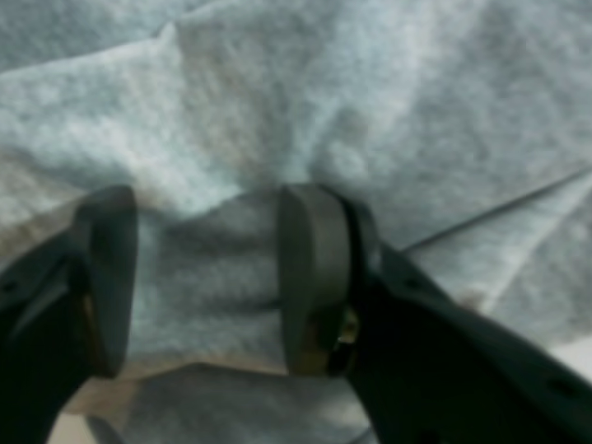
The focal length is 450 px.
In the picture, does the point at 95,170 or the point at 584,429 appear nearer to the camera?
the point at 584,429

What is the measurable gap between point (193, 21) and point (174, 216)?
0.162ft

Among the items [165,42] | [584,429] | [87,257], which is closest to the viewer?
[584,429]

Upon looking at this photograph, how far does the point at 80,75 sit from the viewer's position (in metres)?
0.104

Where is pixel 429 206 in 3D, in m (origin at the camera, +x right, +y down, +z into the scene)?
(0.030, -0.004, 0.113)

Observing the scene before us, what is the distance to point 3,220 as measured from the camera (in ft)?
0.327

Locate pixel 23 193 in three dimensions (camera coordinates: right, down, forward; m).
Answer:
(-0.066, -0.007, 0.099)

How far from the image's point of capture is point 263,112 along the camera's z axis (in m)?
0.109

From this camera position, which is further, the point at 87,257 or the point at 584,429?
the point at 87,257

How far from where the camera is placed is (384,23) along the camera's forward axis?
0.374 feet

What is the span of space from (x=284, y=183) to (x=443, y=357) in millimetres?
54

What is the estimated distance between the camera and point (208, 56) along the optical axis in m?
0.110

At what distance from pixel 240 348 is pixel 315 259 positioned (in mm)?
40

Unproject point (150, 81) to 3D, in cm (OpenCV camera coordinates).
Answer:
(-3.7, -3.5, 10.9)

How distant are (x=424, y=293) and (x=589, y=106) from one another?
0.069 m

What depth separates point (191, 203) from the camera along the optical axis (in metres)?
0.108

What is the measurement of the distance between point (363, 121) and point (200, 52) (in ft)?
0.144

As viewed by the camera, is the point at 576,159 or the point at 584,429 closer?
the point at 584,429

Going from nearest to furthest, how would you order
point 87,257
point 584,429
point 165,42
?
1. point 584,429
2. point 87,257
3. point 165,42

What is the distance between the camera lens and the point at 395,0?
113 mm

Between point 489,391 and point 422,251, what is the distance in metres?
0.053

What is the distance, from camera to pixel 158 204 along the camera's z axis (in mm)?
106

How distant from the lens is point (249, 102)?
10.9 cm
